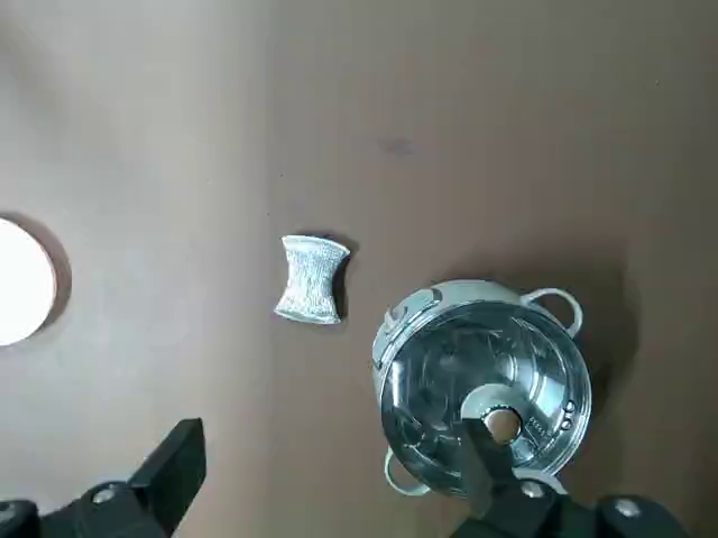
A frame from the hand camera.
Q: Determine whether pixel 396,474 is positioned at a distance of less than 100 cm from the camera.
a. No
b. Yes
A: b.
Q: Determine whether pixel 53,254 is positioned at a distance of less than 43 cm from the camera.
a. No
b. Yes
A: a.
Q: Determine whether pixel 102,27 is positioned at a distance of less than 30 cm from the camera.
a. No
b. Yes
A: a.
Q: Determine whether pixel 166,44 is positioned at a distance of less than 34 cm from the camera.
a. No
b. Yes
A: a.
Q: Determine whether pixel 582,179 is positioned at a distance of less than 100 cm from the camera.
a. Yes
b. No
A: a.
